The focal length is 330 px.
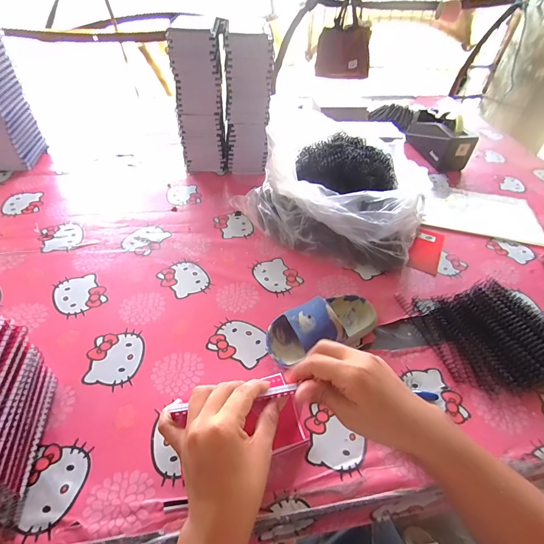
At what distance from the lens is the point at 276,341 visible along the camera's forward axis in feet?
1.560

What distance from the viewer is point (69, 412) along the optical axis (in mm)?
401

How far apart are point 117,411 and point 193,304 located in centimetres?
18.3

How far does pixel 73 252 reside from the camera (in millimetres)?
593

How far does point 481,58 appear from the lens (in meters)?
2.113

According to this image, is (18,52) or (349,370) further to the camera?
(18,52)

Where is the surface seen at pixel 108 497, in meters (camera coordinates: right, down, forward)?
(-0.170, 0.234, 0.345)

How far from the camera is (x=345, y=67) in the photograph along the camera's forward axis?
5.621ft

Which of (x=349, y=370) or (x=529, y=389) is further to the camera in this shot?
(x=529, y=389)

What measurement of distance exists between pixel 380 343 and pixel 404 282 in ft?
0.494

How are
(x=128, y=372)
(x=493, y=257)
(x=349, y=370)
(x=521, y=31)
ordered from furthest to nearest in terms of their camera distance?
(x=521, y=31) → (x=493, y=257) → (x=128, y=372) → (x=349, y=370)

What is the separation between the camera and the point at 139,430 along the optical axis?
15.43 inches

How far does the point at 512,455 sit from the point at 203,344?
408 millimetres

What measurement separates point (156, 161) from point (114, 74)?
1074 millimetres

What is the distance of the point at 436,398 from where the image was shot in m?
0.436

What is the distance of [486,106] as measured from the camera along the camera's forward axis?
84.02 inches

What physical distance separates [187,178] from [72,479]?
620 millimetres

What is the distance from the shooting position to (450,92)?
2025 millimetres

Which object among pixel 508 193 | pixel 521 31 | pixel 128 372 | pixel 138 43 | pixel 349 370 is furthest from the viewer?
pixel 521 31

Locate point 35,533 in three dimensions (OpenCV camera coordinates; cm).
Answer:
(-22.9, 25.3, 32.0)

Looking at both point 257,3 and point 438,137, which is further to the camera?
point 257,3

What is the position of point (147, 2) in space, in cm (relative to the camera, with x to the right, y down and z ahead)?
(-60.9, -131.4, 162.2)

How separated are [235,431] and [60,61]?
183.3 centimetres
